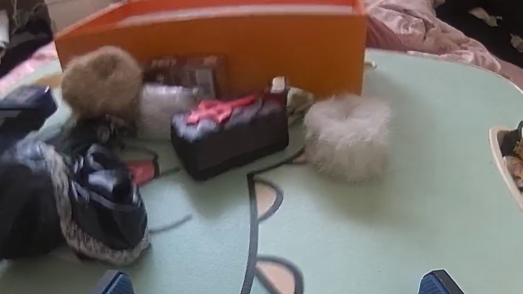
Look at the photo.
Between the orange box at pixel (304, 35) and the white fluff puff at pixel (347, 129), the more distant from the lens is the orange box.
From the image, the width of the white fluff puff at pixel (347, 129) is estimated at 4.1 centimeters.
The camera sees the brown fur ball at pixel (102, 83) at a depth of 17.7 centimeters.
